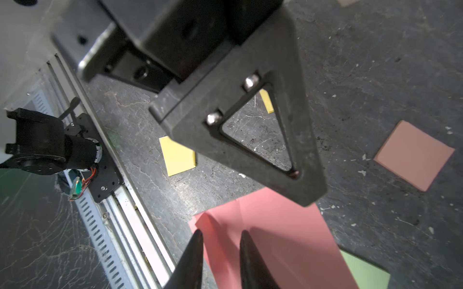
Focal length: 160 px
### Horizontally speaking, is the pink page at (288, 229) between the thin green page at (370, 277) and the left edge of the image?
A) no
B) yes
B

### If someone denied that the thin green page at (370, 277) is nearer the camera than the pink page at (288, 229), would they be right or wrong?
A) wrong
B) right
B

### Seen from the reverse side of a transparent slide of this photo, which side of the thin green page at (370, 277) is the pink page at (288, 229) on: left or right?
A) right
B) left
A

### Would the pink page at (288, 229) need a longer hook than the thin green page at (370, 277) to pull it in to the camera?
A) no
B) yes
A

